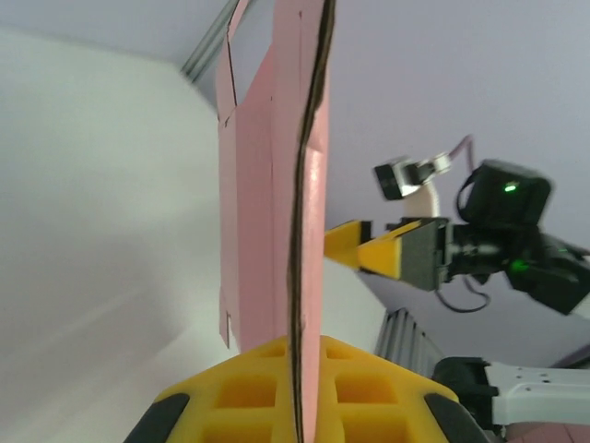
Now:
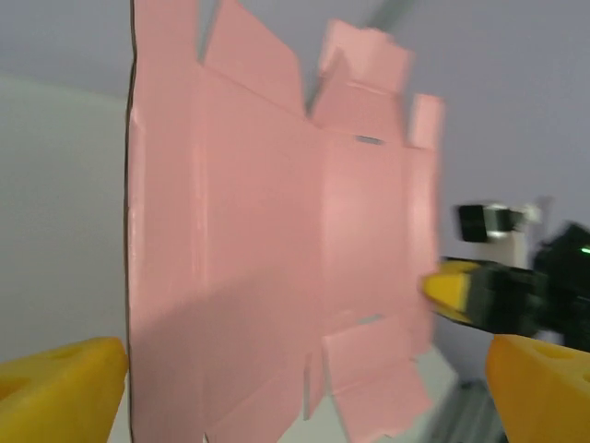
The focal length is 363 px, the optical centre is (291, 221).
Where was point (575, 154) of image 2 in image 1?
[493, 93]
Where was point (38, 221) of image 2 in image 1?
out of view
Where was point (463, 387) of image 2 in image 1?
[390, 317]
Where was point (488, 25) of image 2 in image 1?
out of view
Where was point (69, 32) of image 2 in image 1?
out of view
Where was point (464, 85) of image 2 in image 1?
[391, 16]
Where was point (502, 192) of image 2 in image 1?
[427, 132]
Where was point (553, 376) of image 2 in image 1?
on the gripper
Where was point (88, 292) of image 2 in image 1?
out of view
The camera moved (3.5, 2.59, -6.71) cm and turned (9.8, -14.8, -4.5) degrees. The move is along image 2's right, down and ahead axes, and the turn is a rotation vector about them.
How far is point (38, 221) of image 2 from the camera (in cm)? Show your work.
In image 1: out of view, so can't triangulate
Estimated depth ≈ 38.3 cm
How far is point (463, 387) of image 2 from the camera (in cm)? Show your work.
In image 1: (390, 317)
Lens distortion: small
Corrected for the turn = (390, 317) rotated by (-9.8, 14.8, 4.5) degrees = (500, 417)
Shift in x = 500 - 463 = 37 px
Pixels from centre = 500 - 291 = 209 px
Depth = (focal length × move right - pixels from centre × move ahead) / shift = (363 × 3.5 - 209 × (-6.71)) / 37 = (1270.5 - (-1402.39)) / 37 = 2672.89 / 37 = 72.2 cm
